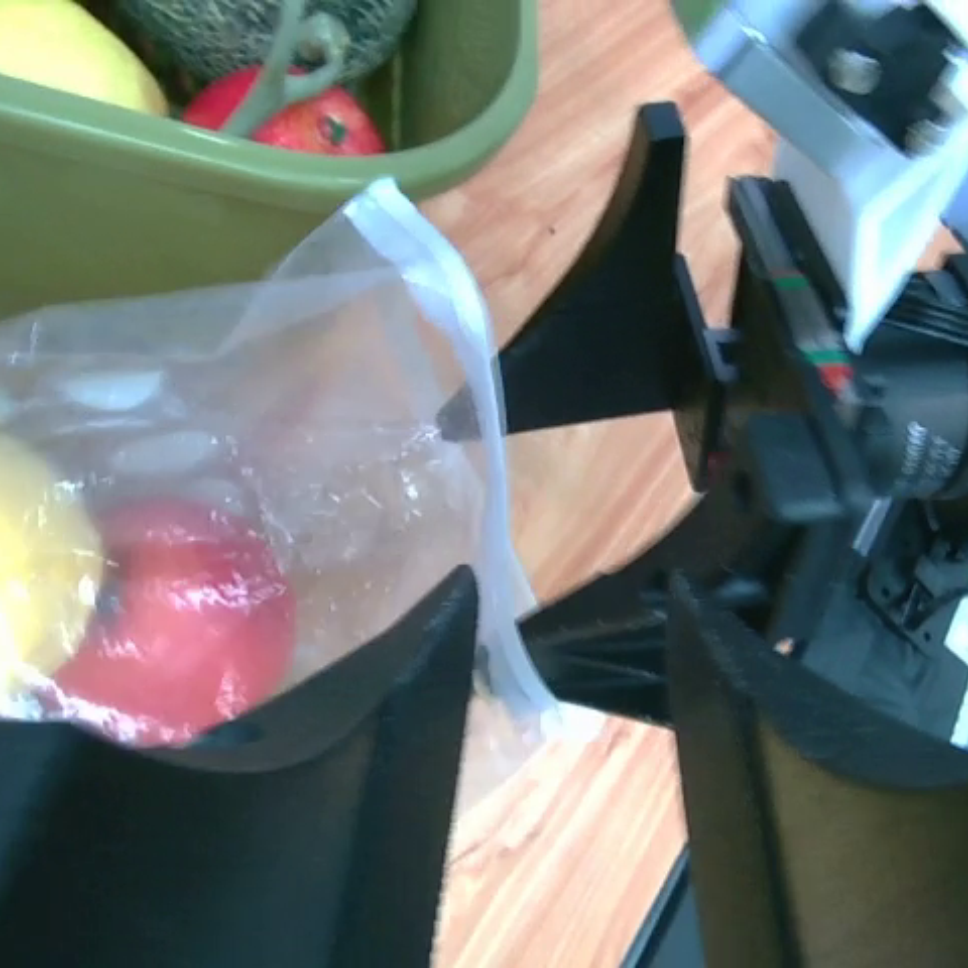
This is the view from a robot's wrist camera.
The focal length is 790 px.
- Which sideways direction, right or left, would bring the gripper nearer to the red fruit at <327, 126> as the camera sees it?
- Left
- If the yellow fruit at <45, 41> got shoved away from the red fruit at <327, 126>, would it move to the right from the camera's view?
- No
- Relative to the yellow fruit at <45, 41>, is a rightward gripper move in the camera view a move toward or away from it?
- Away from
